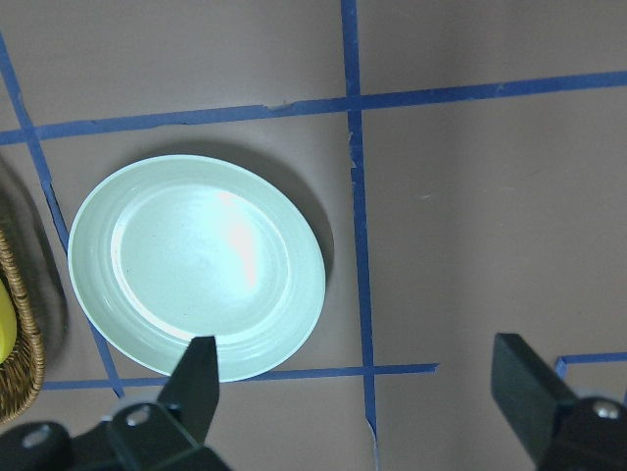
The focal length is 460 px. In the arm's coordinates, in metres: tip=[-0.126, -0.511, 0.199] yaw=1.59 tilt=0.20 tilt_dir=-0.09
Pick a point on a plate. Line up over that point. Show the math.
Plate: at (188, 247)
Going straight down, the gripper lands at: (347, 183)
Error right in the picture: about -0.125 m
Error up in the picture: about -0.050 m
Picture right, in the arm's axes = (cos(yaw), sin(yaw)) = (cos(1.59), sin(1.59)) = (-0.019, 1.000)
Picture up, in the arm's axes = (-sin(yaw), cos(yaw)) = (-1.000, -0.019)
Move = error right * picture right + error up * picture up = -0.125 * (-0.019, 1.000) + (-0.050) * (-1.000, -0.019) = (0.052, -0.124) m
Target = tip + move = (-0.126, -0.511) + (0.052, -0.124) = (-0.074, -0.635) m
Length of the move = sqrt(0.052^2 + (-0.124)^2) = 0.134 m
Lined up to begin with (within 0.02 m)? 0.134 >= 0.02, so no
